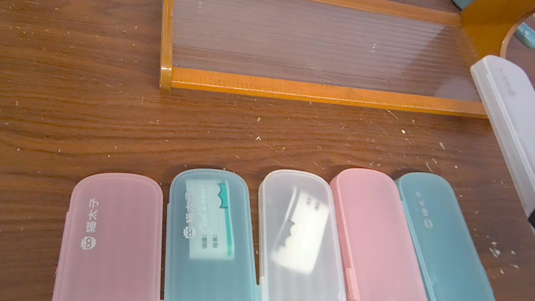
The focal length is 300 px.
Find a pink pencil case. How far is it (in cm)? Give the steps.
Position in the image: (108, 267)
Edge pixels: (55, 279), (160, 280)
Size in the image = √((160 − 55)² + (280 − 279)²) = 105 px
Physical size ≈ 7.5 cm
Distance from the camera = focal length × physical size / size in the image = 300 × 7.5 / 105 = 21.4 cm
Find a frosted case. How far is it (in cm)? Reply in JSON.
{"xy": [303, 293], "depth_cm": 25.8}
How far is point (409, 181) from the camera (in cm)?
33.4
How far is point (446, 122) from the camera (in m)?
0.42
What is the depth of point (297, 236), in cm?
27.9
